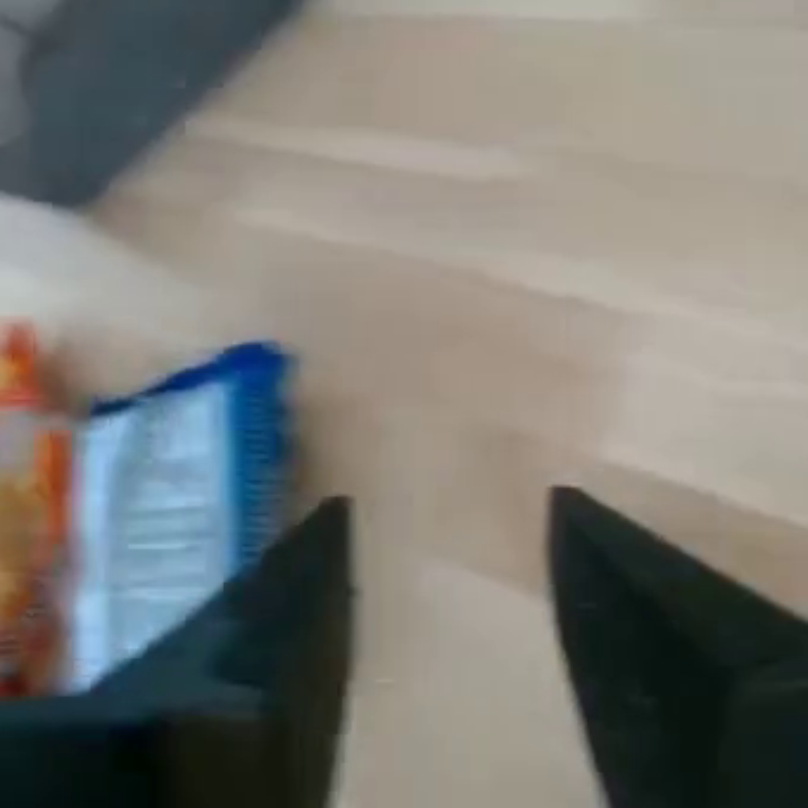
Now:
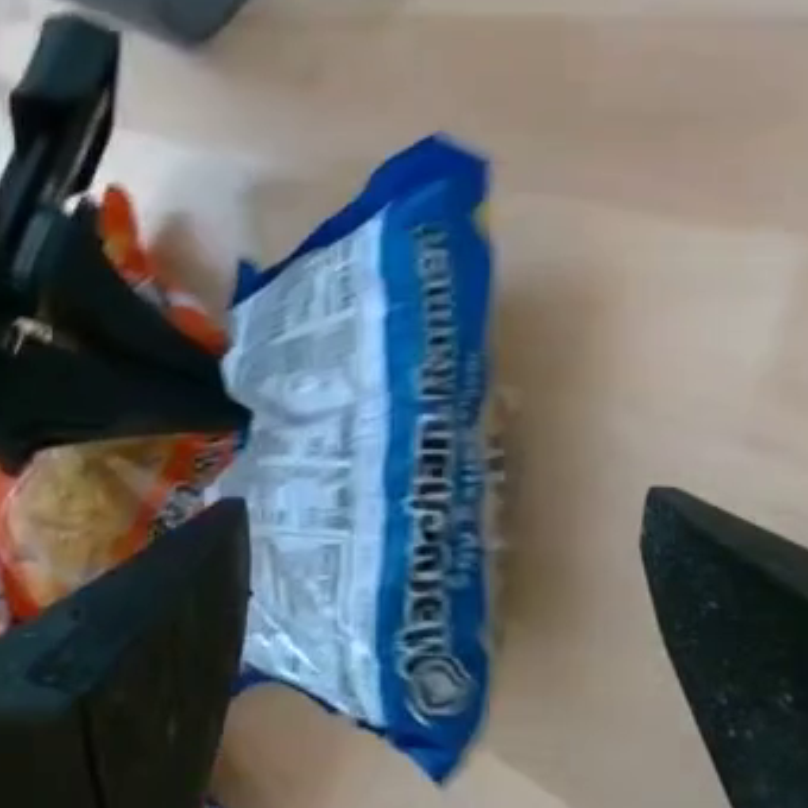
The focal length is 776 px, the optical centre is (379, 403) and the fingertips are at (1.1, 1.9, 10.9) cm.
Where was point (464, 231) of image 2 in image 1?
[272, 404]
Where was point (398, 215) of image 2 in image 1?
[231, 386]
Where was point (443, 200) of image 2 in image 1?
[261, 383]
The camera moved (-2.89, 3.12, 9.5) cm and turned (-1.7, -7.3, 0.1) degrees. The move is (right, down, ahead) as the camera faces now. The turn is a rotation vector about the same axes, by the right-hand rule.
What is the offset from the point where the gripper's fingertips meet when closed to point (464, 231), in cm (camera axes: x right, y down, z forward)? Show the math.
Match in image 1: (272, 404)
Lens distortion: small
With the camera's turn undone = (272, 404) rotated by (1.7, 7.3, -0.1) degrees = (372, 381)
Shift in y = 381 - 231 = 150 px
Pixels from centre = 381 - 403 = -22 px
Depth = (focal length × move down - pixels from centre × move ahead) / shift = (776 × 3.12 - (-22) × 9.5) / 150 = (2421.12 - (-209)) / 150 = 2630.12 / 150 = 17.5 cm
Right of the camera = (x - centre x) × depth / focal length = (464 - 379) × 17.5 / 776 = 1.9 cm
Down from the camera = (y - centre y) × depth / focal length = (231 - 403) × 17.5 / 776 = -3.9 cm
Offset = (right, down, depth) - fingertips = (1.9, -3.9, 17.5) - (1.1, 1.9, 10.9) = (0.8, -5.8, 6.6) cm
If I closed now, would that point be between the fingertips? no
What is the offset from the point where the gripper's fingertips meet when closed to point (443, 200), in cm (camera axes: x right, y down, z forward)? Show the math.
Match in image 1: (261, 383)
Lens distortion: small
With the camera's turn undone = (261, 383) rotated by (1.7, 7.3, -0.1) degrees = (361, 360)
Shift in y = 360 - 200 = 160 px
Pixels from centre = 360 - 403 = -43 px
Depth = (focal length × move down - pixels from centre × move ahead) / shift = (776 × 3.12 - (-43) × 9.5) / 160 = (2421.12 - (-408.5)) / 160 = 2829.62 / 160 = 17.7 cm
Right of the camera = (x - centre x) × depth / focal length = (443 - 379) × 17.7 / 776 = 1.5 cm
Down from the camera = (y - centre y) × depth / focal length = (200 - 403) × 17.7 / 776 = -4.6 cm
Offset = (right, down, depth) - fingertips = (1.5, -4.6, 17.7) - (1.1, 1.9, 10.9) = (0.4, -6.5, 6.8) cm
If I closed now, would that point be between the fingertips? no
